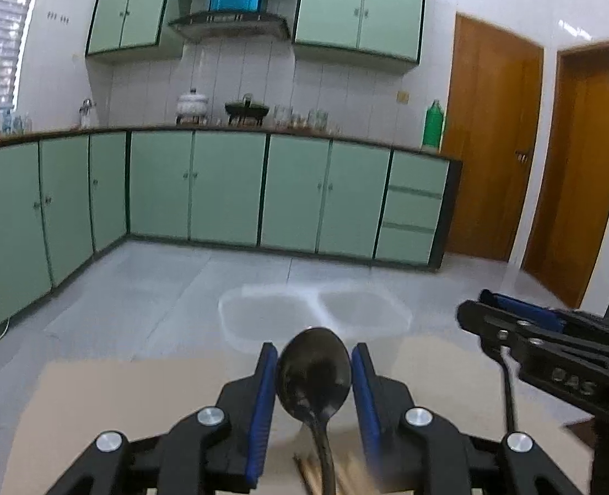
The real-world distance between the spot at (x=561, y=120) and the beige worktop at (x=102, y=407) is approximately 323 centimeters.
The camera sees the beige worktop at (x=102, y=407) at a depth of 26 centimeters.
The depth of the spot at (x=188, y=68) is 223 centimeters.
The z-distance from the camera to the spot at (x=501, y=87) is 219 centimeters.
